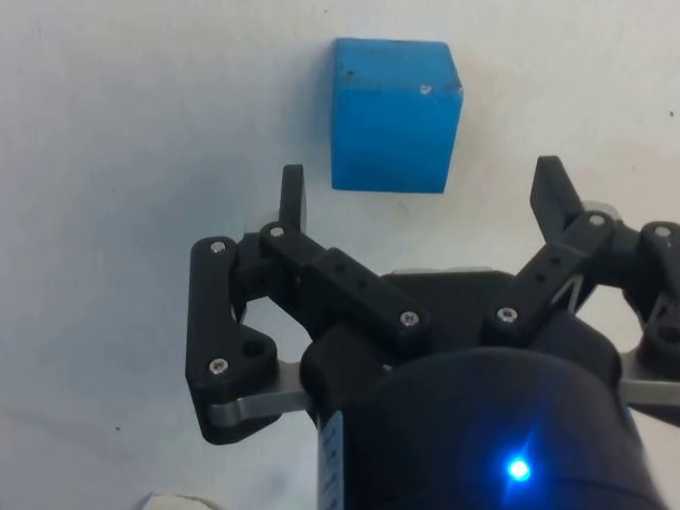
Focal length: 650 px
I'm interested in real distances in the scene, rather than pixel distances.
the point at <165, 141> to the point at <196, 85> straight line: 3.6 cm
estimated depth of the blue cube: 26.5 cm
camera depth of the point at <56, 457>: 50.2 cm
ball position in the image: not in the image
